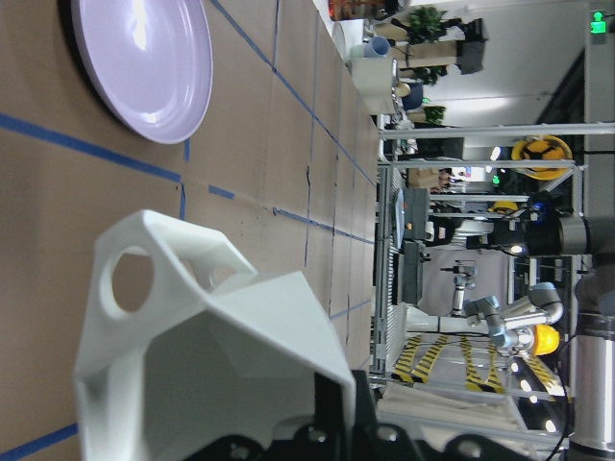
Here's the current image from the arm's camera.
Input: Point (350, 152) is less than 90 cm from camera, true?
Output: No.
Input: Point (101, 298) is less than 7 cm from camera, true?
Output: No.
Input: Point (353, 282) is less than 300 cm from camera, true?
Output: Yes.
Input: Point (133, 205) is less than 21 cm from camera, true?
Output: No.
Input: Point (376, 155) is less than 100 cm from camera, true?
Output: No.
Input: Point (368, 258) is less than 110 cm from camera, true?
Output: No.
